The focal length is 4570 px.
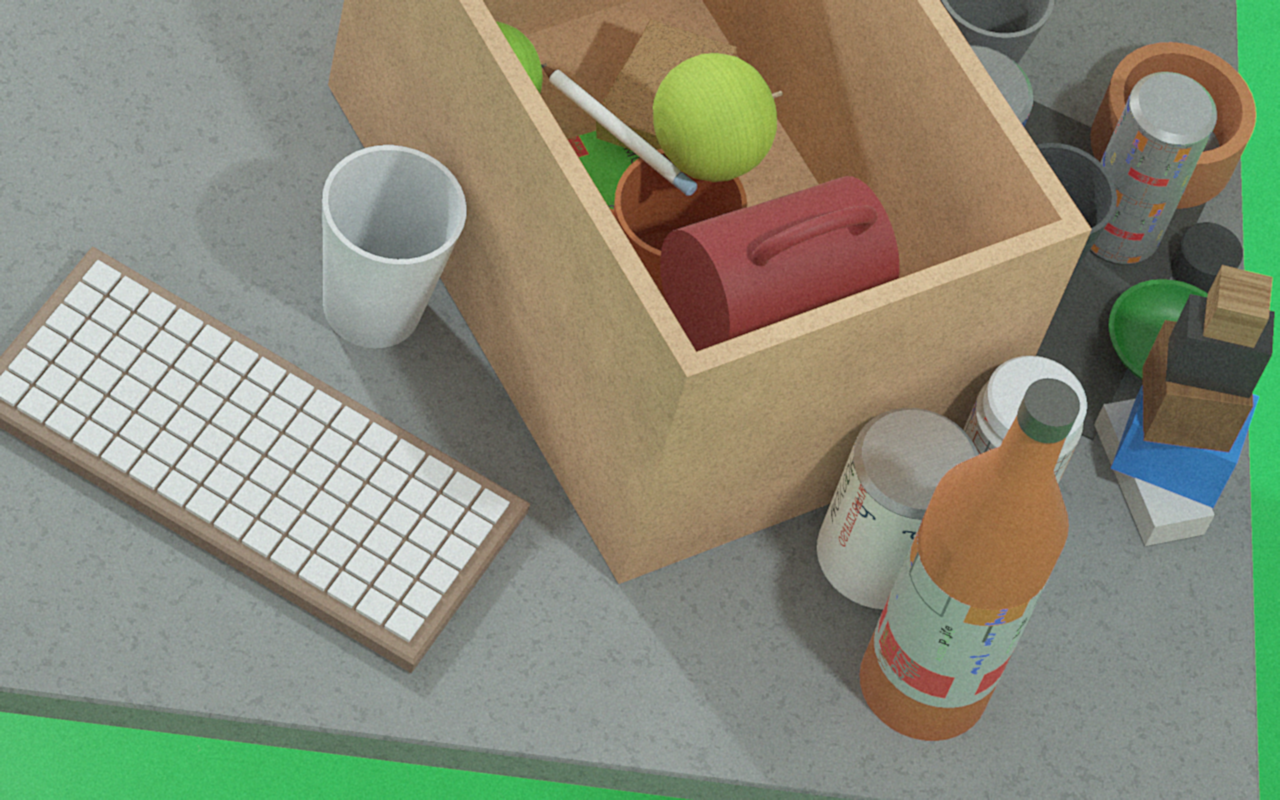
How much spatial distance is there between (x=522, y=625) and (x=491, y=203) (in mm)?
241

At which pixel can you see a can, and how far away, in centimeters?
(886, 499), 255.8 centimeters

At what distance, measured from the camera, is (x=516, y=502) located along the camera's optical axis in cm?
262.7

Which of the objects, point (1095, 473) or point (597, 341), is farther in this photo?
point (1095, 473)

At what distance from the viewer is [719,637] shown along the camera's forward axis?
8.590ft

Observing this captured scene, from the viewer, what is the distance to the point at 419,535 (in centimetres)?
260.1

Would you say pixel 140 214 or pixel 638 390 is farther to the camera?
pixel 140 214

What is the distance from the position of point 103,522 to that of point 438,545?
190 mm

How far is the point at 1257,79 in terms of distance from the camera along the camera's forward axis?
4.087 meters

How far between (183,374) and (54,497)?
0.351ft

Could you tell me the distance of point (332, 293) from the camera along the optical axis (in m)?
2.653

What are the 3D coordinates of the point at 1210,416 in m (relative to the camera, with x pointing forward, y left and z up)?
(2.625, -0.328, -0.009)

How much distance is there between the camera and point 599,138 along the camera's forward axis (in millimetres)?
2751

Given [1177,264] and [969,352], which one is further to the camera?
[1177,264]

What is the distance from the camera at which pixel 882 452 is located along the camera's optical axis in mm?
2573

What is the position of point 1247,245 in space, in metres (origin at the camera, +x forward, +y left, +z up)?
(3.984, -0.530, 0.135)

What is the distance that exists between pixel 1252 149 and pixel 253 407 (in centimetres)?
162.4

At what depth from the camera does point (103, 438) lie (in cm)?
260.0

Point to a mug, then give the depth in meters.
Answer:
(777, 260), 2.544 meters
